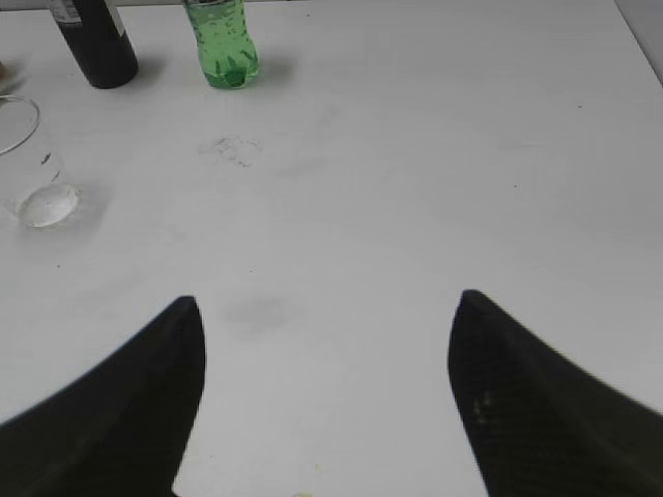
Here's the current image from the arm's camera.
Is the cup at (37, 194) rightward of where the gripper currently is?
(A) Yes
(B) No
(B)
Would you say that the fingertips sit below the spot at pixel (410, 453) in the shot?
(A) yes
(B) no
(B)
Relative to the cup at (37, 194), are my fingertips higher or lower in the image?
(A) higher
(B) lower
(B)
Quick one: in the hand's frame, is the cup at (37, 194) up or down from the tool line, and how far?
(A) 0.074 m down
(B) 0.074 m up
(A)
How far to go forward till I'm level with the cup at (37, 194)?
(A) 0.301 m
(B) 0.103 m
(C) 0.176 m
(A)
